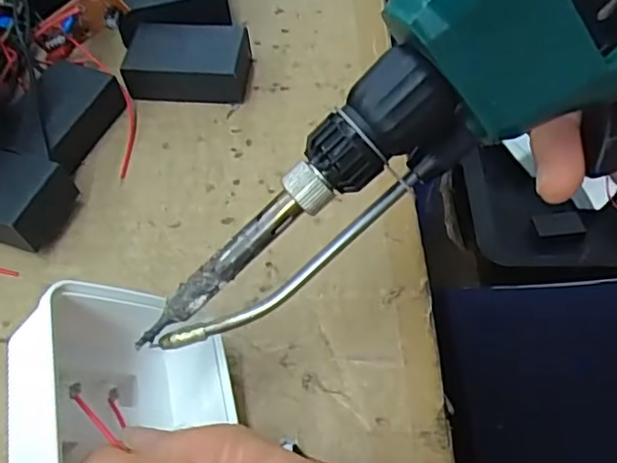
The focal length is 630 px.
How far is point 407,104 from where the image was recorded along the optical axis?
14.7 centimetres

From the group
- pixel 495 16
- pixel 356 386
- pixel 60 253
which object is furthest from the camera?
pixel 60 253

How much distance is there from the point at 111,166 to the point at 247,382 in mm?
106

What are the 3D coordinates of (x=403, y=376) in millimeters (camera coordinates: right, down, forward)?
(29, 45, 195)

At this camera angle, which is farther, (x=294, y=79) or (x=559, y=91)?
(x=294, y=79)

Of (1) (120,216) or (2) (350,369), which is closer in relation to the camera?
(2) (350,369)

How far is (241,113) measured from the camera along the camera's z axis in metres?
0.258

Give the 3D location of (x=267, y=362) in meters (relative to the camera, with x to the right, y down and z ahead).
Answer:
(-0.013, 0.042, 0.200)

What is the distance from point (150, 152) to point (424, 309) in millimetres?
124

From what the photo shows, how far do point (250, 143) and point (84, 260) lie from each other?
7.7 centimetres

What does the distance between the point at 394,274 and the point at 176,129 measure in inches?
4.29

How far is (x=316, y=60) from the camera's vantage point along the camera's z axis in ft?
0.893

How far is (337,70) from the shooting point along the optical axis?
0.268m

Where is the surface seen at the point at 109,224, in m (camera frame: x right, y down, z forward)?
(-0.074, -0.003, 0.232)

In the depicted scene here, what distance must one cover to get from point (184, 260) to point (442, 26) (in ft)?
0.408

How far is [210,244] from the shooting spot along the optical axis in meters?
0.225

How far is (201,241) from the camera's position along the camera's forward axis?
22.7 cm

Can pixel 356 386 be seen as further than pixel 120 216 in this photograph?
No

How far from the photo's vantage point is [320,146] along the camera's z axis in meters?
0.153

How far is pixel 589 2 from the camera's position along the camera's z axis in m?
0.149

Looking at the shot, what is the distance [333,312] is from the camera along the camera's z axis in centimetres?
20.8

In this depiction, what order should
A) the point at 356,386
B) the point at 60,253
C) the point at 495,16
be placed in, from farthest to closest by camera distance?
1. the point at 60,253
2. the point at 356,386
3. the point at 495,16

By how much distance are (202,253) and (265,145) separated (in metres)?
0.053
